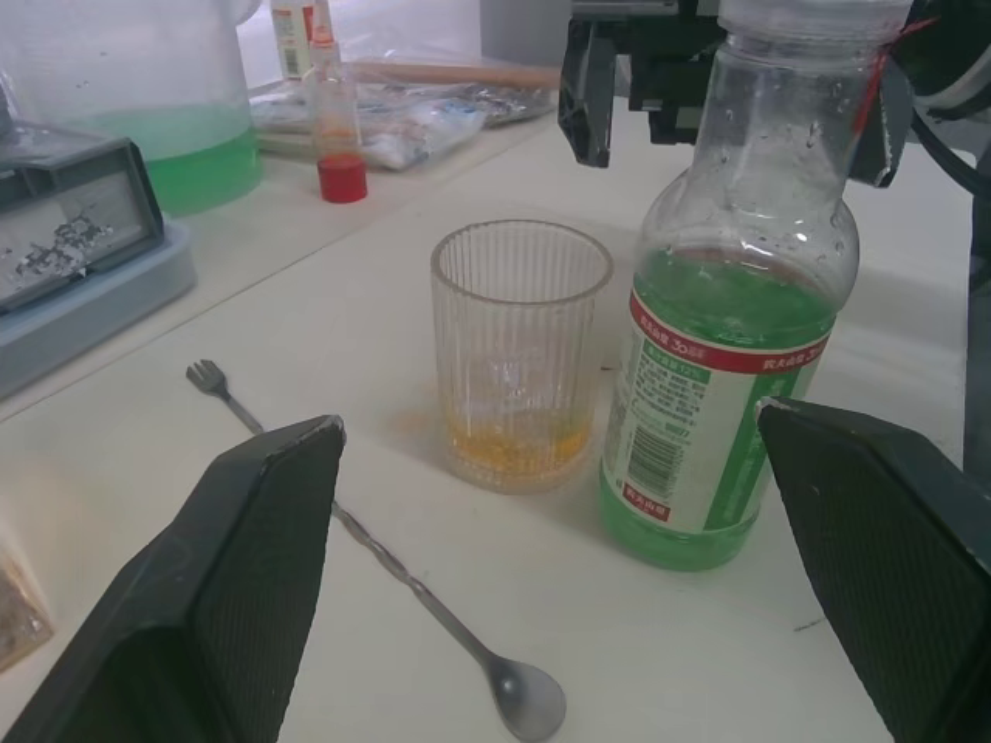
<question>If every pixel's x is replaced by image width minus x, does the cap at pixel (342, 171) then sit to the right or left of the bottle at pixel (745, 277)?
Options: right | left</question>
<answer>right</answer>
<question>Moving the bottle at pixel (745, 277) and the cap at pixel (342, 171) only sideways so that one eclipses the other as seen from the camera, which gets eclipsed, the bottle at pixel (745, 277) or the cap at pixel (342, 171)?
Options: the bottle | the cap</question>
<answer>the cap</answer>
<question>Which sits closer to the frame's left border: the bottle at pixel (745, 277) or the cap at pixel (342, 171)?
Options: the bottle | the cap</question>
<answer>the cap</answer>
